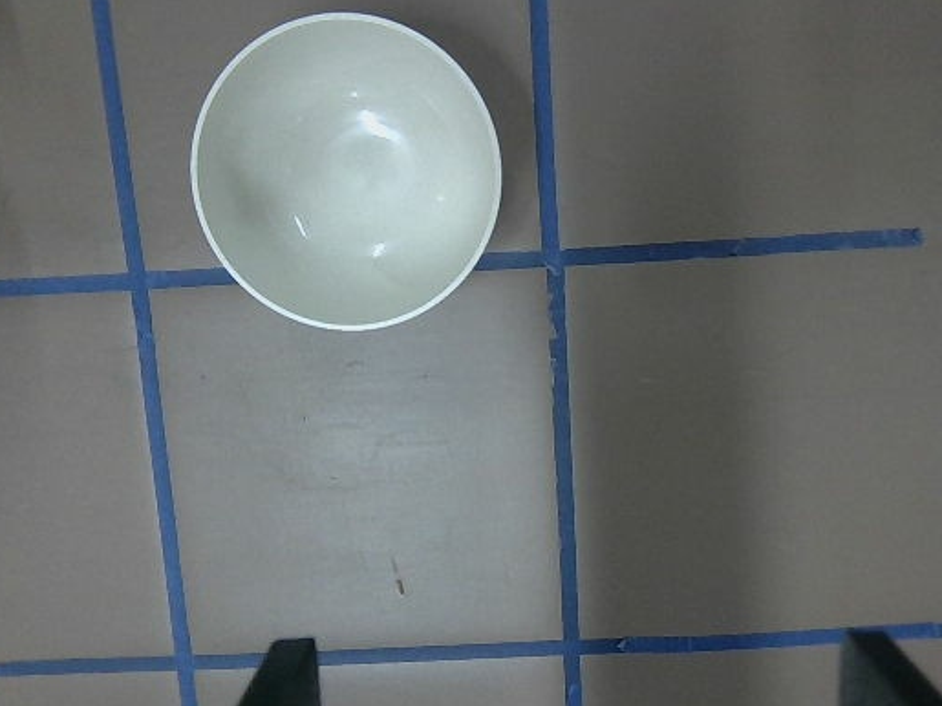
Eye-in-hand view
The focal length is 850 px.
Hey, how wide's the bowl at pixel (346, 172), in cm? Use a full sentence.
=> The physical width of the bowl at pixel (346, 172) comes out to 14.9 centimeters.
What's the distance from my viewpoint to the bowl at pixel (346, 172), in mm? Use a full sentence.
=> From the lens, the bowl at pixel (346, 172) is about 475 millimeters away.
